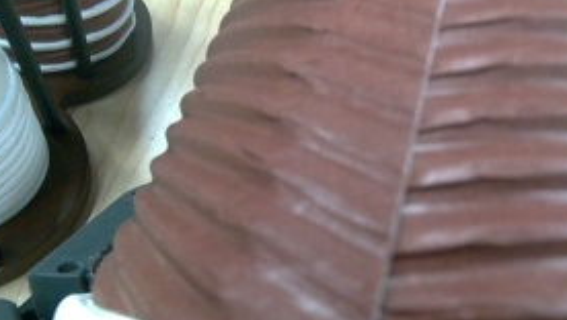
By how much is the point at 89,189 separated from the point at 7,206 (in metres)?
0.036

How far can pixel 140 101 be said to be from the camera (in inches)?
10.12

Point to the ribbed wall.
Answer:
(524, 202)

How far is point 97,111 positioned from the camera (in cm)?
24.9

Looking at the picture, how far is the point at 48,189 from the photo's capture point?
0.675 ft

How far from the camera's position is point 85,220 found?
21.2 centimetres

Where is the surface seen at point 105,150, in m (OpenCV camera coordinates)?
(-0.087, -0.004, 0.235)

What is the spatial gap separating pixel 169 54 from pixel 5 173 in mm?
128

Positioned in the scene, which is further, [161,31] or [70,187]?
[161,31]

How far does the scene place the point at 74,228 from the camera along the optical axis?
207mm

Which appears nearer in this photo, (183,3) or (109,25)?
(109,25)

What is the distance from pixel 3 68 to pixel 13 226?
2.50 inches

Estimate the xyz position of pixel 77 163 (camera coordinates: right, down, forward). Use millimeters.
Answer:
(-93, 2, 216)

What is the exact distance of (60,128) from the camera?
220mm

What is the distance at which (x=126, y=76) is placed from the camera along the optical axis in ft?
0.850

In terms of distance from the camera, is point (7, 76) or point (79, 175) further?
point (79, 175)

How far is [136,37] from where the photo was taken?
0.265 meters
